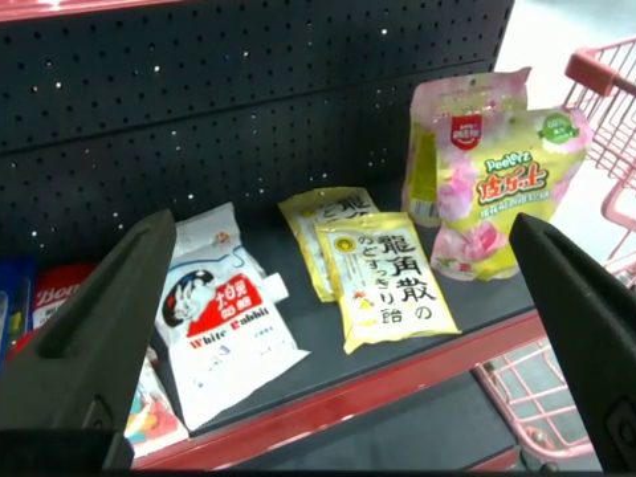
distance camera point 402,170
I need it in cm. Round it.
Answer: 70 centimetres
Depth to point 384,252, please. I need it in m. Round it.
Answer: 0.55 metres
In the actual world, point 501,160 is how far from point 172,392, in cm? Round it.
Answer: 42 centimetres
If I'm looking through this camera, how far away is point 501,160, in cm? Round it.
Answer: 47 centimetres
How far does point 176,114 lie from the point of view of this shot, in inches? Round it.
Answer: 20 inches
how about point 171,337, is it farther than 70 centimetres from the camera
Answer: no
